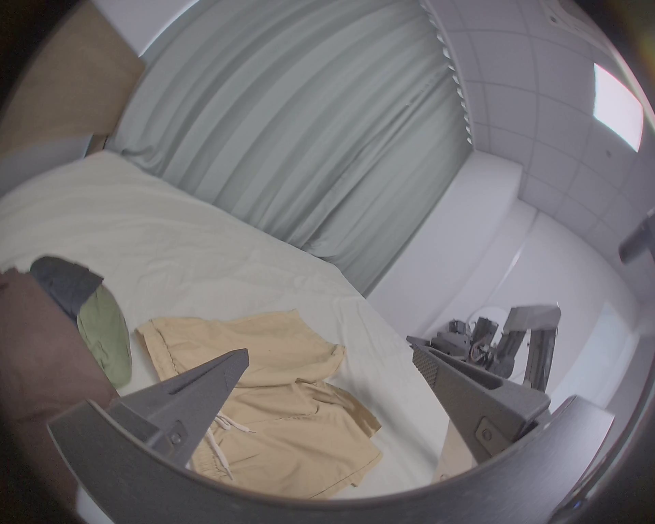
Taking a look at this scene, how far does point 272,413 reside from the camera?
0.822 feet

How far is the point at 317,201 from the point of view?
1.298 metres

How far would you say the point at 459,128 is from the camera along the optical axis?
151.6cm

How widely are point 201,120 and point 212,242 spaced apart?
700 mm

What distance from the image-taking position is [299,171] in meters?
1.098

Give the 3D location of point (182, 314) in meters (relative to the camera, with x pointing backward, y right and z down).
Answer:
(-0.294, -0.301, 0.108)

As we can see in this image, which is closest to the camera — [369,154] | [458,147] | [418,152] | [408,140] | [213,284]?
[213,284]

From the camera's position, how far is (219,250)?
1.961 ft

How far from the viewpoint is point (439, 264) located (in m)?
1.942

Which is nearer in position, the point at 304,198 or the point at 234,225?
the point at 234,225

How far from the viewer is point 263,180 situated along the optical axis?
102.8 centimetres

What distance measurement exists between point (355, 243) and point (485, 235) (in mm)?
1664

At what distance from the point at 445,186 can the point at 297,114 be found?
202.5cm

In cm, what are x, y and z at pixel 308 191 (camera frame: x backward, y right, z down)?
(-123.6, -13.5, -51.8)

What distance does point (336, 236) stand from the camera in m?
1.554

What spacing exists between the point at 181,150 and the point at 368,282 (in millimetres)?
2170

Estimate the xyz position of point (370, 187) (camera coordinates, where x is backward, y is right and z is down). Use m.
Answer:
(-1.432, 0.372, -0.643)

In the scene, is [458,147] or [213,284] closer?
[213,284]

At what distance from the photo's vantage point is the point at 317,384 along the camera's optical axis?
1.212 feet

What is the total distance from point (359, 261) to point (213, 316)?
1664 mm

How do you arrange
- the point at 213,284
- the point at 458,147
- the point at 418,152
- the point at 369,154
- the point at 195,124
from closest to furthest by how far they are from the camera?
1. the point at 213,284
2. the point at 195,124
3. the point at 369,154
4. the point at 418,152
5. the point at 458,147

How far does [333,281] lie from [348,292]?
0.477 ft

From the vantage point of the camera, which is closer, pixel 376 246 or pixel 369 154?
pixel 369 154
